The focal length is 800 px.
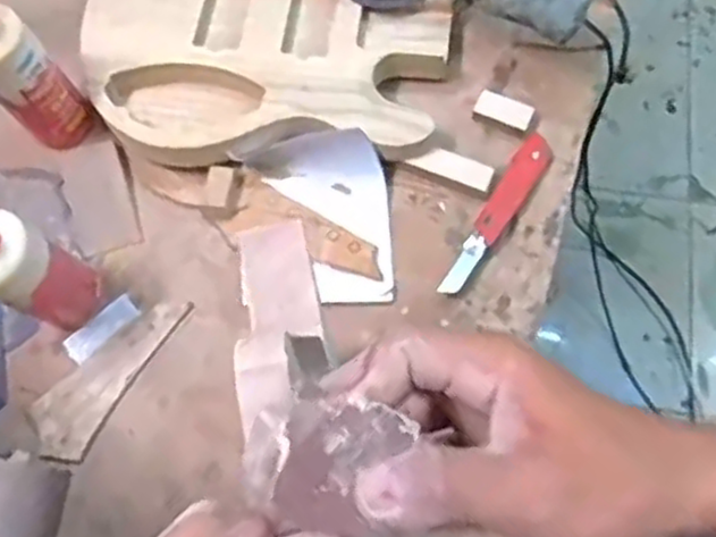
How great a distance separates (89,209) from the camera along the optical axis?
812mm

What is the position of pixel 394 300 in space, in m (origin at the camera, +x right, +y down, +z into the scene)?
(0.035, 0.029, 0.772)

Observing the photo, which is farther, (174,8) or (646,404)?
(646,404)

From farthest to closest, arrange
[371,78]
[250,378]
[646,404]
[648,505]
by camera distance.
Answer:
[646,404], [371,78], [250,378], [648,505]

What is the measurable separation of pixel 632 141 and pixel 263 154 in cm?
99.1

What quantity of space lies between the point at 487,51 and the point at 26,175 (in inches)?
19.81

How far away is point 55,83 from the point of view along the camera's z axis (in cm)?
74.8

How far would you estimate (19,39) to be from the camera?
0.680m

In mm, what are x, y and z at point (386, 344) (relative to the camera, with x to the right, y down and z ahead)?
(10, 27, 296)

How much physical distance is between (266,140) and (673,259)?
3.189ft

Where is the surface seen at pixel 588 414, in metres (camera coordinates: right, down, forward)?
(0.082, 0.051, 0.291)

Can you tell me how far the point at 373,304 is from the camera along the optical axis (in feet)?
2.518

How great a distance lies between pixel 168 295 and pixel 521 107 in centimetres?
40.3

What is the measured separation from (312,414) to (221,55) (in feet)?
1.976

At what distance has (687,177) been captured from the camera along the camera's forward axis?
152.8 cm

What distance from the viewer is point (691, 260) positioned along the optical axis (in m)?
1.484

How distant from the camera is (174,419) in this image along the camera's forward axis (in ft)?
2.498

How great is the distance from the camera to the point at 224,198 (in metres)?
0.793

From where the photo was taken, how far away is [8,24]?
0.672 meters

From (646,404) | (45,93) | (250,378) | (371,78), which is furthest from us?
(646,404)

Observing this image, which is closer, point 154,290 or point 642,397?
point 154,290

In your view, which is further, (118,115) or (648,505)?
(118,115)

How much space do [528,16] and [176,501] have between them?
1.821ft
